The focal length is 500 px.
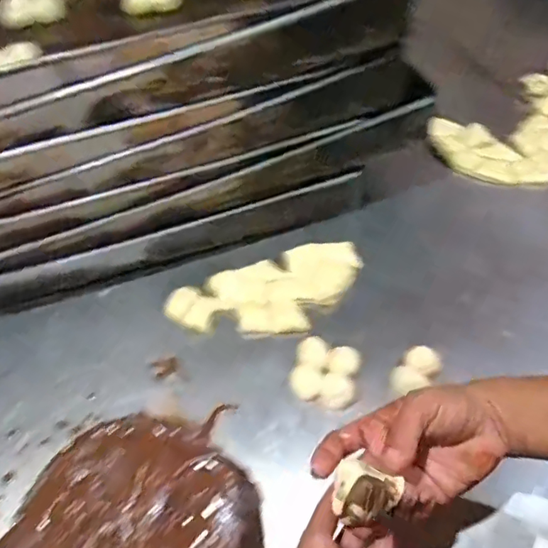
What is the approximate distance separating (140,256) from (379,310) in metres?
0.310

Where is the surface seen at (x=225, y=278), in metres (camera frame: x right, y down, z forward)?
(-0.061, 0.005, 0.630)

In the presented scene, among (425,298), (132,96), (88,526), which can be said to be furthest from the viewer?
(425,298)

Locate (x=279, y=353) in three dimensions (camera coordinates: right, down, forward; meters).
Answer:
(0.006, 0.089, 0.563)

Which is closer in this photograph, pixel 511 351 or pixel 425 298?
pixel 511 351

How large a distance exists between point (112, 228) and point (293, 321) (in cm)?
23.7

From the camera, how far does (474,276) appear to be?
61.5cm

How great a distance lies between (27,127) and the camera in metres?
0.485

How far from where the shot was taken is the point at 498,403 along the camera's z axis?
36.9 cm

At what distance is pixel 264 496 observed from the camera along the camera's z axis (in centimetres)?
46.3

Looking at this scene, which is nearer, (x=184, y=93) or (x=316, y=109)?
(x=184, y=93)

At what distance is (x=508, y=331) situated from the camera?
1.826ft

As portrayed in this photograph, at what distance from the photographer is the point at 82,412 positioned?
1.773ft

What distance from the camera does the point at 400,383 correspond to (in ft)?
1.682

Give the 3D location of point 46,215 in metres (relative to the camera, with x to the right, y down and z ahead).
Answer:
(-0.249, -0.064, 0.551)

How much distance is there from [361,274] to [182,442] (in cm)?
30.0

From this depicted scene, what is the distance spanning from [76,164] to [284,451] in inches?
14.18

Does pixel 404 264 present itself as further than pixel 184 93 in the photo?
Yes

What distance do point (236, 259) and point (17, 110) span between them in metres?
0.312

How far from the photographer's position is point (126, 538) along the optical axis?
393mm

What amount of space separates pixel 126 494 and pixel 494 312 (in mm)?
432

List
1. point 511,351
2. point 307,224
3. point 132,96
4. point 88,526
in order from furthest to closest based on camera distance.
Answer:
point 307,224 > point 511,351 > point 132,96 > point 88,526

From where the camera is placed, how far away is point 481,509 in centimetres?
44.4
